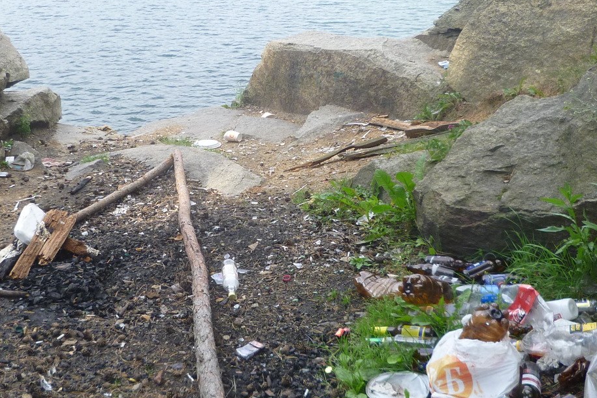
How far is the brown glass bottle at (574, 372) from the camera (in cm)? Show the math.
Edge pixels: (558, 386), (589, 363)
Real size ≈ 18.0 cm
Size in pixels = √((589 - 558)² + (386 - 363)²) = 39 px
Focal length ≈ 710 px
Depth = focal length · real size / size in pixels = 710 · 18.0 / 39 = 327.7 cm
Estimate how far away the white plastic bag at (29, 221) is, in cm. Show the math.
Edge pixels: (37, 205), (18, 240)
Real size ≈ 31.0 cm
Size in pixels = √((37 - 18)² + (240 - 205)²) = 40 px
Depth = focal length · real size / size in pixels = 710 · 31.0 / 40 = 550.2 cm
